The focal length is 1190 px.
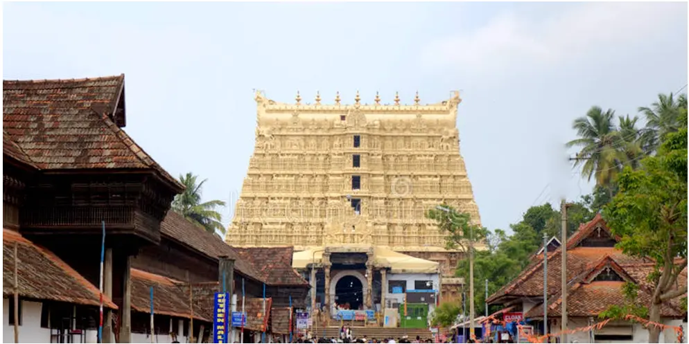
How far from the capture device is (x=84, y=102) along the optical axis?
25516 millimetres

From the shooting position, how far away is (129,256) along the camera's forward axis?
26.0 m

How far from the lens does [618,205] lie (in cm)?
3059

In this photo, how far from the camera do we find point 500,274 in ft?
233

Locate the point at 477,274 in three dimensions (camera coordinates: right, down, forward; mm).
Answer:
(8285, 6403, 74438)

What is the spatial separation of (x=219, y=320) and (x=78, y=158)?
312 inches

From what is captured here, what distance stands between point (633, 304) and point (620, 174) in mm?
4603

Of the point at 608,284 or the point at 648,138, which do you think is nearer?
the point at 608,284

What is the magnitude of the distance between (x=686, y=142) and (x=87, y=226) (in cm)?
1475

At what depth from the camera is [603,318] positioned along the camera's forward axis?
3834cm

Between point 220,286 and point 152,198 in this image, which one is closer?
point 152,198

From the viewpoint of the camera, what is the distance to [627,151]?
76000 mm

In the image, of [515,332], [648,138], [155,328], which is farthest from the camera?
[648,138]

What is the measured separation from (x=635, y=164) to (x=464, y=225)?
11.5 meters

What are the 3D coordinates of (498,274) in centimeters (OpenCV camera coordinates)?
(914, 611, 7100)

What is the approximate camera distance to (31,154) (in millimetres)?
23984

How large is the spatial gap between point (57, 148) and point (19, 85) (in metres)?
2.81

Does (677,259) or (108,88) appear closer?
(108,88)

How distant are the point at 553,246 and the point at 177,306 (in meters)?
41.0

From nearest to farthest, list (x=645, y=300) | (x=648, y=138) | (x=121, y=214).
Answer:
(x=121, y=214) → (x=645, y=300) → (x=648, y=138)

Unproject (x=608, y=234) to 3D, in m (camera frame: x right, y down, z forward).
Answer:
(10.86, 2.60, 49.09)

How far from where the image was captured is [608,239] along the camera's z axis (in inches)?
1945

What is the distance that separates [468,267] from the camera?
75.4 metres
